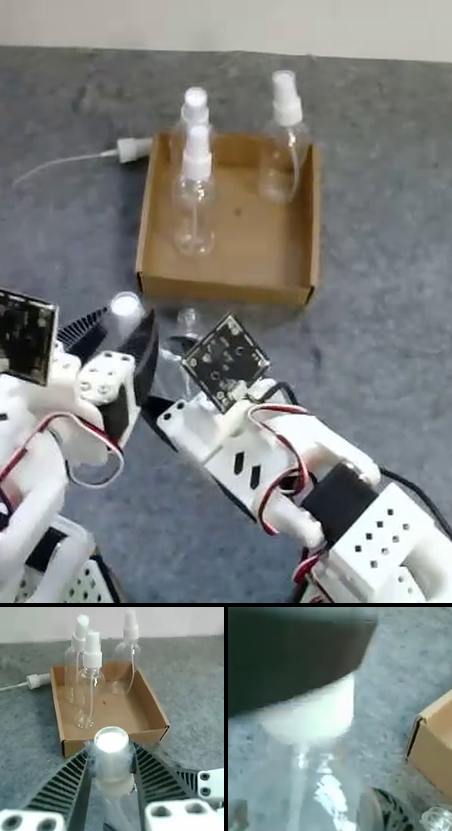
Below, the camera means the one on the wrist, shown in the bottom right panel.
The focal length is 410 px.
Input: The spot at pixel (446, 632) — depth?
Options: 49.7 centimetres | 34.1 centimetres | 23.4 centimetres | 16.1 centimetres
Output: 34.1 centimetres
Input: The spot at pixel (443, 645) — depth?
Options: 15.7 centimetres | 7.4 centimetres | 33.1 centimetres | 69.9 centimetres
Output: 33.1 centimetres
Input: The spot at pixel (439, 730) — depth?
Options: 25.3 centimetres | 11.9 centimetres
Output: 25.3 centimetres
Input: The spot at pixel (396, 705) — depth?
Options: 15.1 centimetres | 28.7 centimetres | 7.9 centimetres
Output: 28.7 centimetres
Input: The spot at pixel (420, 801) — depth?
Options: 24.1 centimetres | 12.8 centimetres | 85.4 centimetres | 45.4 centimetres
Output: 24.1 centimetres
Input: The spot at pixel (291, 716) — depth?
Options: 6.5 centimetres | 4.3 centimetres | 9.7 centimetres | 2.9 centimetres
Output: 9.7 centimetres
